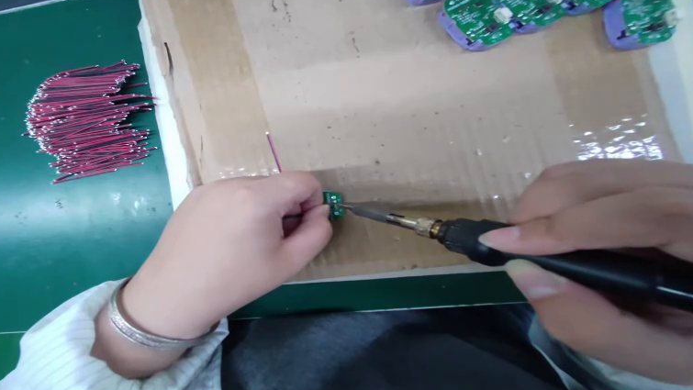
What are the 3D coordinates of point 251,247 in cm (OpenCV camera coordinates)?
(-4.2, 3.2, 12.4)

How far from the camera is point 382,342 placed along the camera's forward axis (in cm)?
21.6

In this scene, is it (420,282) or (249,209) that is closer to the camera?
(249,209)

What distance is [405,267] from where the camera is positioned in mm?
216

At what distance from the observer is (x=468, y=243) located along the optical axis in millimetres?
135

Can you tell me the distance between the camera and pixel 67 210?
0.19 m

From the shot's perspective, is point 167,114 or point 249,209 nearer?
point 249,209

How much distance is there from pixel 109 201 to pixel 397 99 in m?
0.24

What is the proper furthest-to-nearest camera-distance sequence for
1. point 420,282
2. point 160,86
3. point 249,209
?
point 420,282 > point 160,86 > point 249,209

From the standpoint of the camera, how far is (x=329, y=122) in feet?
0.66

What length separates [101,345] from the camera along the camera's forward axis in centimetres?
11.6

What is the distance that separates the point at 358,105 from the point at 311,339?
0.20m

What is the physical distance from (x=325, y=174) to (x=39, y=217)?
243mm

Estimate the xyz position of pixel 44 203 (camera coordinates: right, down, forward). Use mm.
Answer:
(-246, 11, 184)

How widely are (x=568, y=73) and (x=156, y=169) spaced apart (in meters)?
0.30

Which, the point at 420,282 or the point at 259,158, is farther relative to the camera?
the point at 420,282

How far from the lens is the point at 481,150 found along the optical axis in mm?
218

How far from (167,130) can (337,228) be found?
0.16m

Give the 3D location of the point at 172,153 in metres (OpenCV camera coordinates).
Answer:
(-0.130, -0.042, 0.190)

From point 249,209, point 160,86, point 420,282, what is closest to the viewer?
point 249,209

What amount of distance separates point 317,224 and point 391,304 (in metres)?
0.12

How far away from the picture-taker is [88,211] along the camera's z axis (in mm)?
190

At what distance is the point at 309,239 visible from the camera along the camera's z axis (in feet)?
0.50
